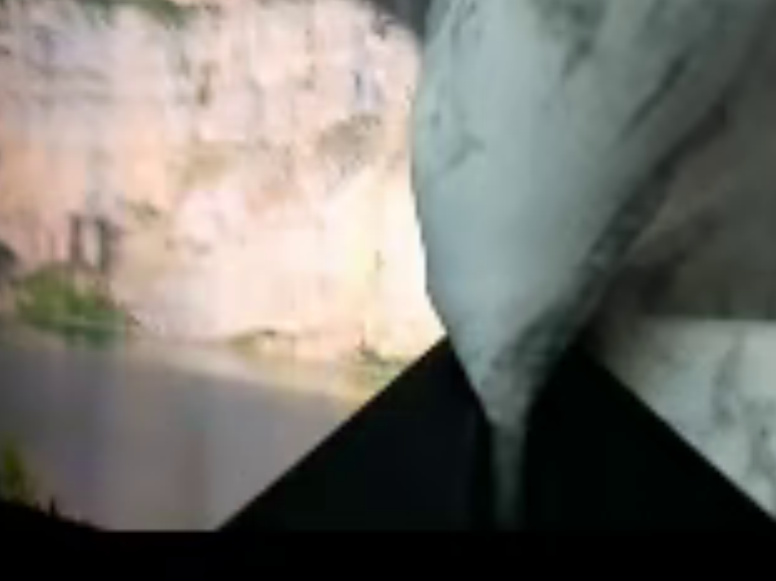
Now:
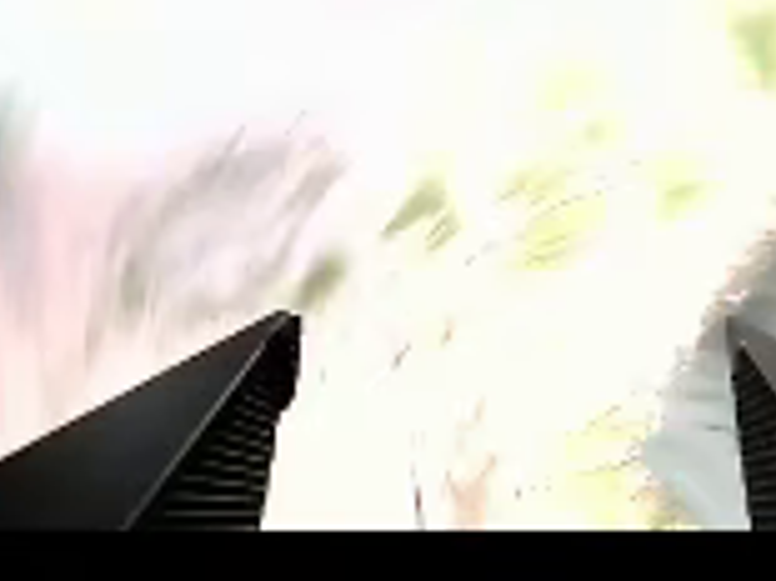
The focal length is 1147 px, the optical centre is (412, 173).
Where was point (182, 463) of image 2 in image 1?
on the gripper
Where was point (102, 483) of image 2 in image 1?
on the gripper
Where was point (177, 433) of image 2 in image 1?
on the gripper
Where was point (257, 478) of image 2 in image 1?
on the gripper
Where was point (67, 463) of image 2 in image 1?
on the gripper
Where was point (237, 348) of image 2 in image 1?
on the gripper
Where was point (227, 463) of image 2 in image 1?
on the gripper
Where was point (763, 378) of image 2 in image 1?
on the gripper
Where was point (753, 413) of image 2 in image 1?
on the gripper
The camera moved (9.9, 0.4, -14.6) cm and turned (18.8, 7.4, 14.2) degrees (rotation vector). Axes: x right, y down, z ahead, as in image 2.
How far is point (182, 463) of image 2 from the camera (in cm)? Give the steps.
Same point in image 1: it moves with the camera, so can't triangulate
Estimated depth ≈ 12.2 cm
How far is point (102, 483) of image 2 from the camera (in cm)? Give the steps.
Same point in image 1: it moves with the camera, so can't triangulate
Estimated depth ≈ 11.0 cm
